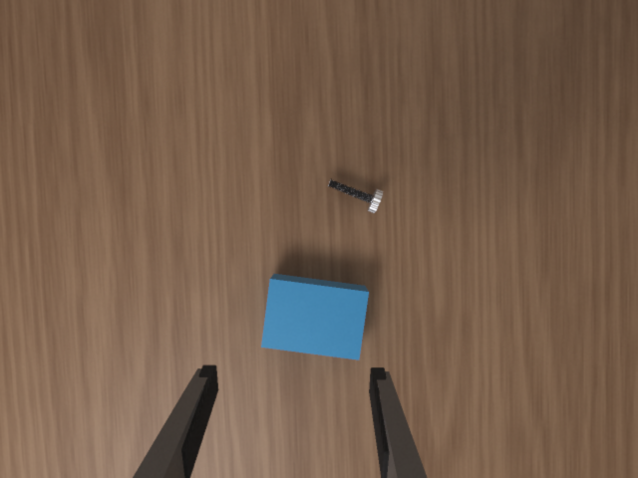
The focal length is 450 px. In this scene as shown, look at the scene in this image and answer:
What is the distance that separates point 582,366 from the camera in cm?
28.1

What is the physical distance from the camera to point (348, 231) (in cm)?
27.7

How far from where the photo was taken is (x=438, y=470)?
28.6 centimetres

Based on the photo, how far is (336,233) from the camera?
0.908 ft

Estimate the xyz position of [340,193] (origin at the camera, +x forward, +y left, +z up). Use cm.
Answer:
(27.5, -1.3, 2.8)

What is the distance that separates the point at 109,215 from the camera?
0.28 m

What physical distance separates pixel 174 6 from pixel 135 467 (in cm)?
28.6

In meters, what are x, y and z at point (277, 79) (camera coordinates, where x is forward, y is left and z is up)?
(0.271, 0.025, 0.096)

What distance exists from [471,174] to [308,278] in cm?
11.8

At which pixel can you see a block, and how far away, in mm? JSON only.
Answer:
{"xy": [315, 317], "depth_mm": 258}

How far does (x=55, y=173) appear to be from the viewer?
27.5 centimetres

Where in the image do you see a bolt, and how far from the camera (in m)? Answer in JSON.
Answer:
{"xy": [359, 194], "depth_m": 0.266}

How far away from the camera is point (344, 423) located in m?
0.28

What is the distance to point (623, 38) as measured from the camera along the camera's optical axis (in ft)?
0.88

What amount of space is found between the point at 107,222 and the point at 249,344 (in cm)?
11.5

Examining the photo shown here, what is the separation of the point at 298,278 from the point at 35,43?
0.21 metres
